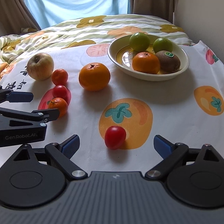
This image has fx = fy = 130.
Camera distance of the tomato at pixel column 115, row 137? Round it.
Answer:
18 cm
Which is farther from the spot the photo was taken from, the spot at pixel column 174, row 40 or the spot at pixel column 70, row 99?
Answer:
the spot at pixel column 174, row 40
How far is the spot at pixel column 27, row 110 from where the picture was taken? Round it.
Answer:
24 cm
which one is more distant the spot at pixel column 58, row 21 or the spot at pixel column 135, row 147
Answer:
the spot at pixel column 58, row 21
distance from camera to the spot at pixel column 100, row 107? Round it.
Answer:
23 cm
